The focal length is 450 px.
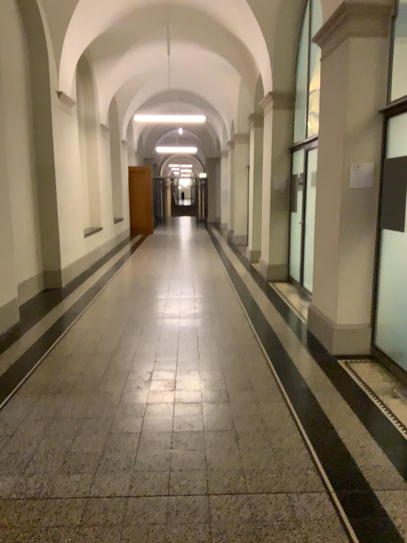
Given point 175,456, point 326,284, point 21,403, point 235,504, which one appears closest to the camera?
point 235,504

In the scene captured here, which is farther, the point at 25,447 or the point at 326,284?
the point at 326,284

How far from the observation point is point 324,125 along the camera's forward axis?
411 centimetres

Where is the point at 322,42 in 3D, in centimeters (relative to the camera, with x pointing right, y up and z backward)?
(105, 202, -402)

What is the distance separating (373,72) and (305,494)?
3369 millimetres

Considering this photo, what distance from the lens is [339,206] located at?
4059mm

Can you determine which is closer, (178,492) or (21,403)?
(178,492)

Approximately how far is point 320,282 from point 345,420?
5.43ft

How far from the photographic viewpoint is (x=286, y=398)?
10.9 ft

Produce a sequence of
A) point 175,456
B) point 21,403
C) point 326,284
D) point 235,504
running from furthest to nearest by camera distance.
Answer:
point 326,284 > point 21,403 > point 175,456 > point 235,504

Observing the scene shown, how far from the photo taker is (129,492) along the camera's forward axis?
230cm

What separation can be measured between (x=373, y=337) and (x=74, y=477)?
9.96 feet

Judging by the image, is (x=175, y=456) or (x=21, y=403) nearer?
(x=175, y=456)

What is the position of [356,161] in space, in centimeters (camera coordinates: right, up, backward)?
(134, 96, -399)

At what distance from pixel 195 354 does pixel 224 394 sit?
2.83 feet

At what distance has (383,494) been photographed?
2.28m

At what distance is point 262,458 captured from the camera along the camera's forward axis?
8.48ft

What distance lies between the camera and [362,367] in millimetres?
3908

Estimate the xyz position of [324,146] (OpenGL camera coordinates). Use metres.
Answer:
(1.10, 1.13, -4.12)

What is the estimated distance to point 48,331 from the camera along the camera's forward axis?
4.93 m

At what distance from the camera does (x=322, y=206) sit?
164 inches

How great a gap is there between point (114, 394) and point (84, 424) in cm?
45

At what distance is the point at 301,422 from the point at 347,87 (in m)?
2.80
